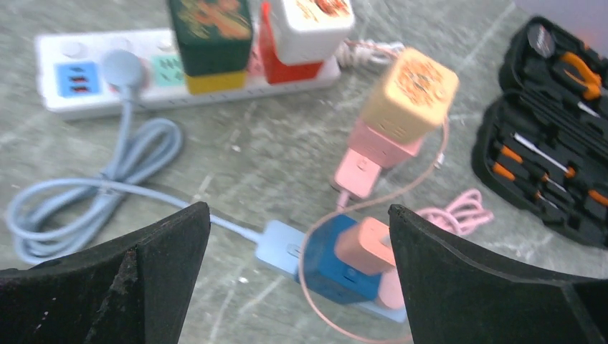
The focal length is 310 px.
(1) To blur out the white power strip located at <79, 49> for privacy, which half of the image should I blur, left or right?
Solution: left
(2) If a reach ended at the dark blue cube socket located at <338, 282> instead of the white power strip located at <79, 49>, which way must the arm go to fix it, left or right?
Solution: left
(3) Treating the image as a 2D array with row 0 at the bottom, is the white power strip located at <79, 49> in a higher-numbered row than the dark blue cube socket?
Solution: yes
